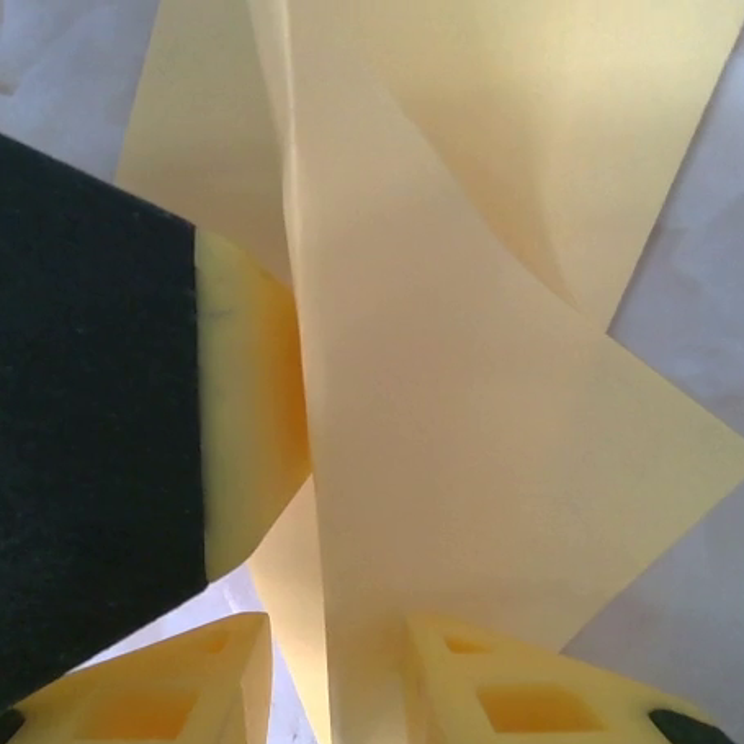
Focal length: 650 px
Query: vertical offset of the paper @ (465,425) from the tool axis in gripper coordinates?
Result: Up 2.8 cm
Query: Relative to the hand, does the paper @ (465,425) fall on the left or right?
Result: Right
